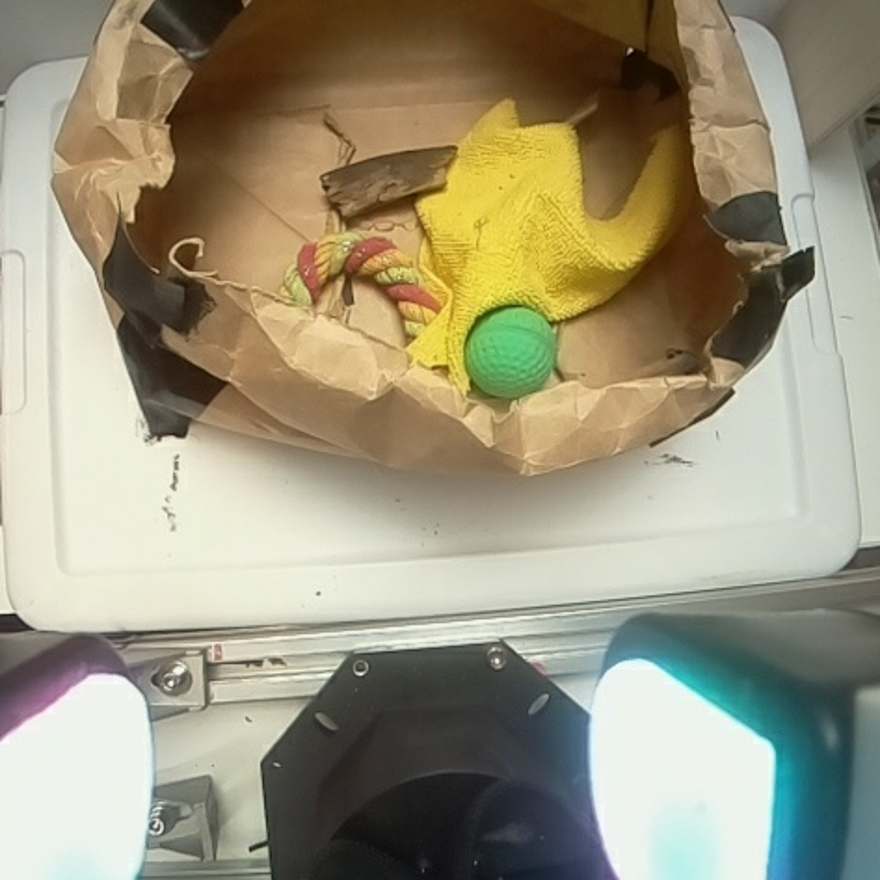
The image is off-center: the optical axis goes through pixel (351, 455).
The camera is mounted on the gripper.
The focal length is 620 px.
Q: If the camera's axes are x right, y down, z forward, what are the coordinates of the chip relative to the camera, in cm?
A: (1.6, -12.5, 27.5)
